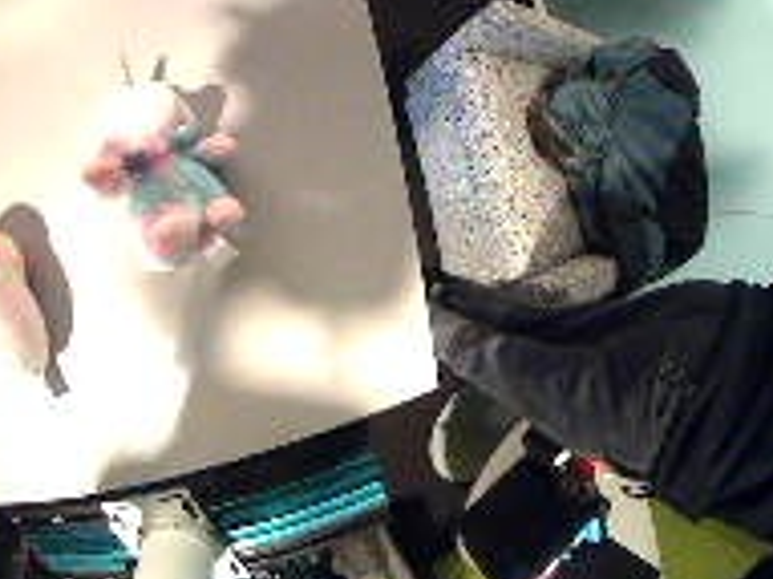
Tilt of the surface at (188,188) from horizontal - 34°
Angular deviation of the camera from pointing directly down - 25°
